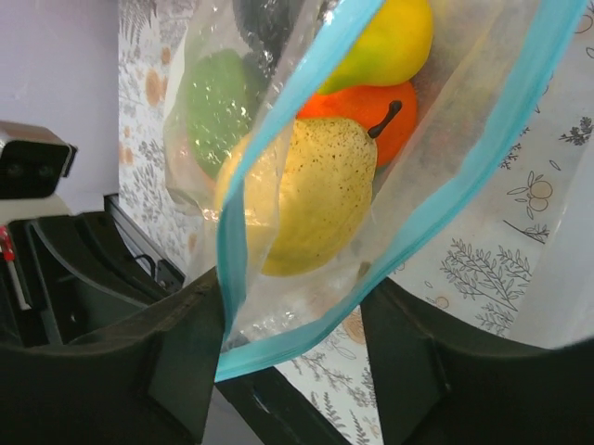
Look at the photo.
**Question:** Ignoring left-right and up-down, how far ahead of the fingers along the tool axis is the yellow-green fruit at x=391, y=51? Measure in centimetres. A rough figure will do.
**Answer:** About 8 cm, forward only.

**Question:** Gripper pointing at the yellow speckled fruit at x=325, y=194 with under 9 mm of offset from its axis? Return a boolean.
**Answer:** false

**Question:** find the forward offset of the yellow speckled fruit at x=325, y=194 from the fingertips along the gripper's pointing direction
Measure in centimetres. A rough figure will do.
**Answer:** Something like 3 cm.

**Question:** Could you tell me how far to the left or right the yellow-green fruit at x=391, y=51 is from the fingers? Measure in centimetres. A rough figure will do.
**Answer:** 4 cm to the right, roughly.

